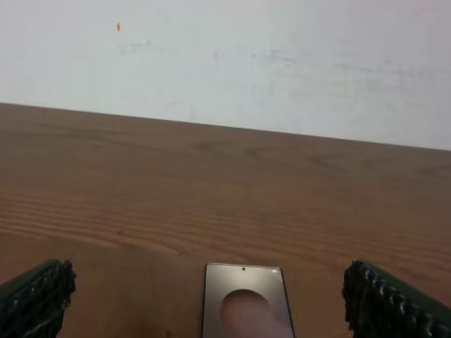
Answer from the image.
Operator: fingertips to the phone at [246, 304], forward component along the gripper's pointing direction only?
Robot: roughly 11.7 centimeters
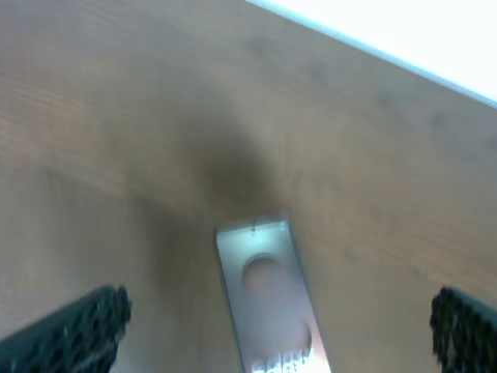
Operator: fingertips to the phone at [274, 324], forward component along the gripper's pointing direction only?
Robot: roughly 14.1 centimeters
